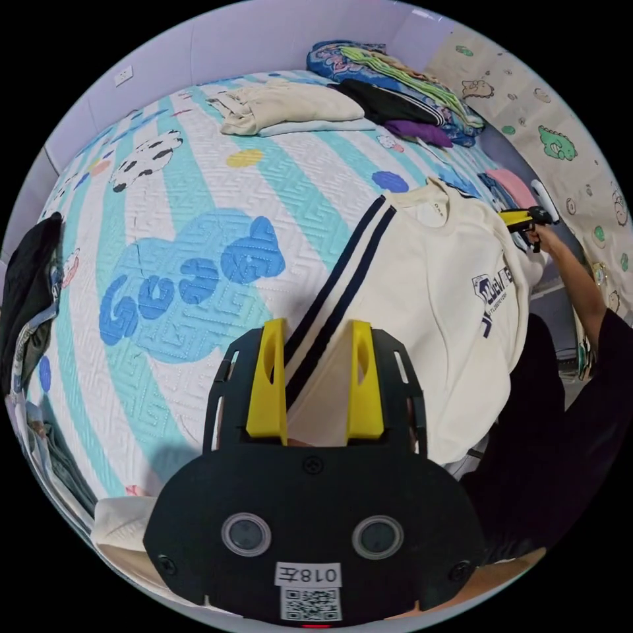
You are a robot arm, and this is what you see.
Tell me if pixel [266, 171] is nearer to the camera than 500 millimeters.
yes

Tell me if pixel [407, 169] is nearer to the camera than 800 millimeters.
yes

Tell me if pixel [391, 166] is nearer to the camera than 200 millimeters.
no

Tell me if pixel [251, 238] is nearer to the camera than 600 millimeters.
yes

Tell me if pixel [164, 330] is nearer to the camera than 100 millimeters.
no

Tell me if pixel [434, 308] is nearer to the camera than 400 millimeters.
yes

camera to pixel [390, 249] distance pls
Use mm. A rough figure will do.
266 millimeters

How far is pixel [251, 238] located from pixel [407, 169]? Use mm. A rough figure will do.
440 millimeters

